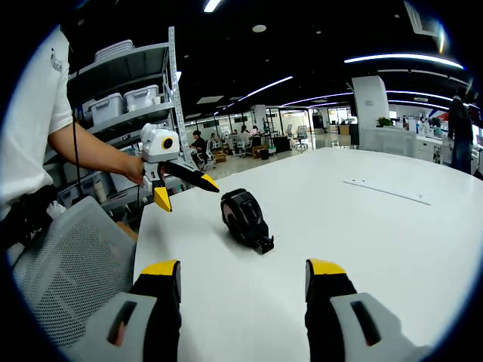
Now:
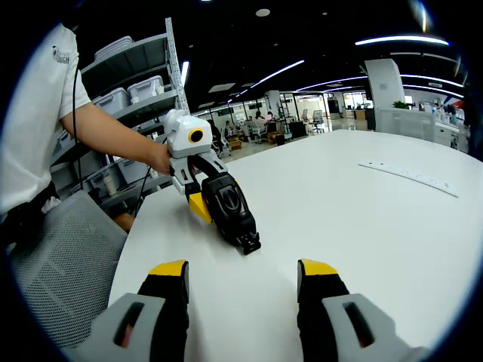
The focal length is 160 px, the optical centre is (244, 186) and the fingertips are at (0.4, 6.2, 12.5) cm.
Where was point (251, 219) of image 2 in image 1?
[265, 225]
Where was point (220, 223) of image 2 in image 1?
[242, 229]
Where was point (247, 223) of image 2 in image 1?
[262, 229]
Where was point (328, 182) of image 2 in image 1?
[318, 197]
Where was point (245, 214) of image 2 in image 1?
[260, 222]
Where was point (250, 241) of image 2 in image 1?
[266, 243]
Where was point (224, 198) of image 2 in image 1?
[246, 210]
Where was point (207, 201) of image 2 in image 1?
[231, 212]
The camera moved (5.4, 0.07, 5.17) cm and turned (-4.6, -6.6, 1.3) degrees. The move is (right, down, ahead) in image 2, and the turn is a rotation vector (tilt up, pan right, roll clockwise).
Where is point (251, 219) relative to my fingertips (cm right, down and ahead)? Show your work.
In image 1: (265, 225)
Lens distortion: small
Without the rotation = (265, 225) rotated by (4.6, 6.6, -1.3) degrees = (284, 212)
Shift in x = 284 - 251 = 33 px
Pixels from centre = 284 - 244 = 40 px
Depth = (focal length * move right - pixels from centre * move ahead) / shift = (160 * 5.4 - 40 * 5.17) / 33 = (864 - 206.8) / 33 = 657.2 / 33 = 19.9 cm
Right of the camera = (x - centre x) * depth / focal length = (251 - 244) * 19.9 / 160 = 0.9 cm
Down from the camera = (y - centre y) * depth / focal length = (219 - 186) * 19.9 / 160 = 4.1 cm
Offset = (right, down, depth) - fingertips = (0.9, 4.1, 19.9) - (0.4, 6.2, 12.5) = (0.5, -2.1, 7.4) cm
Between the fingers? no
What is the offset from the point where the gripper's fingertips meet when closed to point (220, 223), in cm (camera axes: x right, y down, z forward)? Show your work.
In image 1: (242, 229)
Lens distortion: small
Without the rotation = (242, 229) rotated by (4.6, 6.6, -1.3) degrees = (261, 215)
Shift in x = 261 - 220 = 41 px
Pixels from centre = 261 - 244 = 17 px
Depth = (focal length * move right - pixels from centre * move ahead) / shift = (160 * 5.4 - 17 * 5.17) / 41 = (864 - 87.89) / 41 = 776.11 / 41 = 18.9 cm
Right of the camera = (x - centre x) * depth / focal length = (220 - 244) * 18.9 / 160 = -2.8 cm
Down from the camera = (y - centre y) * depth / focal length = (223 - 186) * 18.9 / 160 = 4.4 cm
Offset = (right, down, depth) - fingertips = (-2.8, 4.4, 18.9) - (0.4, 6.2, 12.5) = (-3.2, -1.8, 6.4) cm
Between the fingers? no
